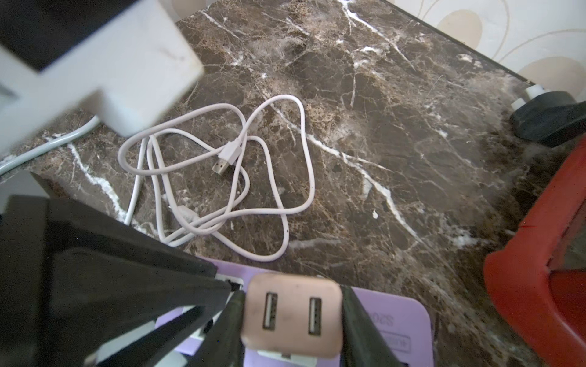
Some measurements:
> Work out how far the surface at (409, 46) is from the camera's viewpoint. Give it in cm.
24.8cm
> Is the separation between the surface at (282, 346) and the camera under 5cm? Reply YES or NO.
NO
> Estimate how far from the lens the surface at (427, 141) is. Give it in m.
0.196m
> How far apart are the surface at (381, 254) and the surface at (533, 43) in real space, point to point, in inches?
11.3in
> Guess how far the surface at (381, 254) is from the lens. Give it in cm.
16.0cm
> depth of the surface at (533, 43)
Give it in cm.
22.7cm
